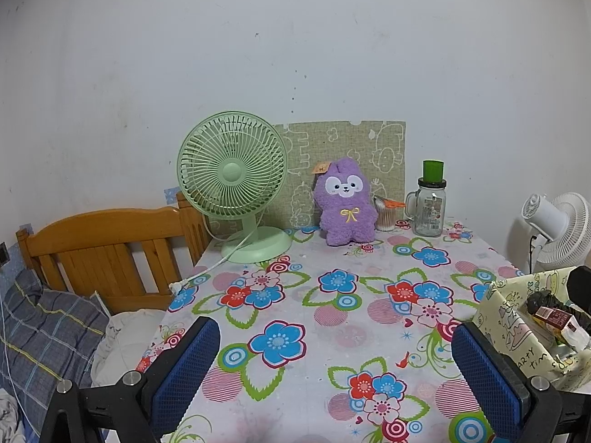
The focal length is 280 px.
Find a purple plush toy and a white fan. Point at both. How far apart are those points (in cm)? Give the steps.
Purple plush toy: at (349, 216), depth ≈ 64.6 cm
White fan: at (567, 222), depth ≈ 67.1 cm
Difference across the image ≈ 71.6 cm
Depth difference = 67.1 - 64.6 = 2.5 cm
Total distance = sqrt(difference across the image^2 + depth difference^2) = sqrt(71.6^2 + 2.5^2) = 71.6 cm
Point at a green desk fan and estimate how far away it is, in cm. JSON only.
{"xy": [231, 162], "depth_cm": 47.0}
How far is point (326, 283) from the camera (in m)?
0.517
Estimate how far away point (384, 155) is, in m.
0.738
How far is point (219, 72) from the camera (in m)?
0.586
